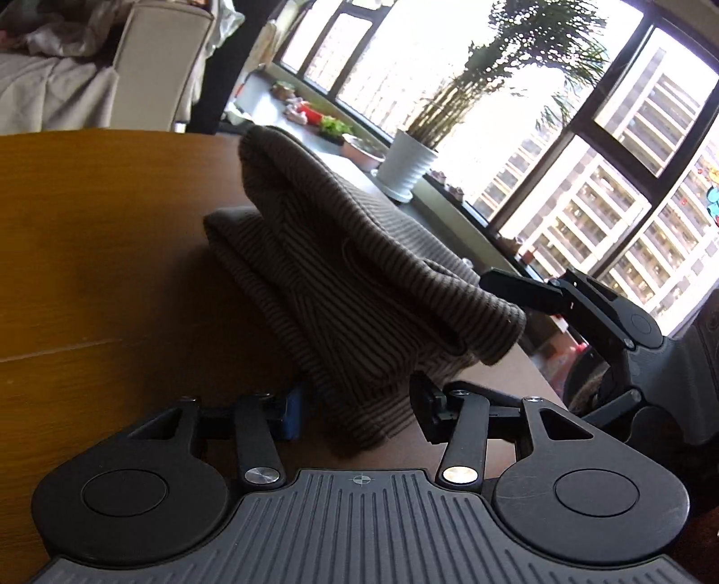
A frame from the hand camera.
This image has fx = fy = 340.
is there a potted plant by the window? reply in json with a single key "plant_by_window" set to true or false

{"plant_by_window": true}

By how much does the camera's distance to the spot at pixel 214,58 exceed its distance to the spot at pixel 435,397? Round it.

36 inches

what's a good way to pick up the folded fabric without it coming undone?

pinch through all the folded layers together and lift it slowly so it stays folded.

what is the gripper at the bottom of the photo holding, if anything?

it doesn't look like it's clamped on anything, its jaws are open with the striped cloth just ahead of them.

